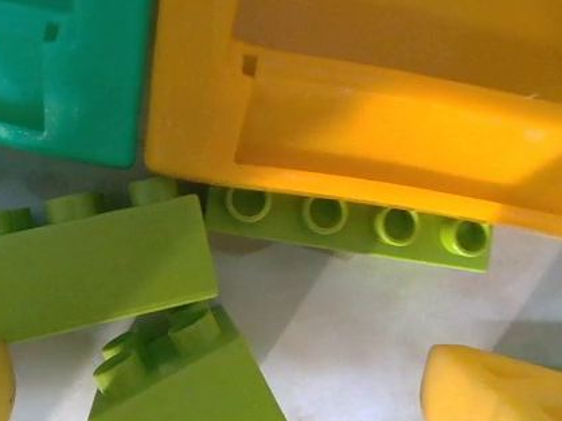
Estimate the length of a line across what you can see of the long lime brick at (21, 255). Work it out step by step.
Physical span: about 2.4 cm
Opposite edges: (12, 211), (39, 337)
Apparent span = sqrt((39 - 12)^2 + (337 - 211)^2) = 129 px
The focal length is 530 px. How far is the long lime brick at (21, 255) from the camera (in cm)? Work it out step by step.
Depth = focal length * physical span / apparent span = 530 * 2.4 / 129 = 9.9 cm
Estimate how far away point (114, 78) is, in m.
0.081
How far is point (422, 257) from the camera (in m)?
0.114
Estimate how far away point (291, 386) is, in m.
0.130
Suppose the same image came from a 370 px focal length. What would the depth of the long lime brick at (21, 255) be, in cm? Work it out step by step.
Depth = focal length * physical span / apparent span = 370 * 2.4 / 129 = 6.9 cm
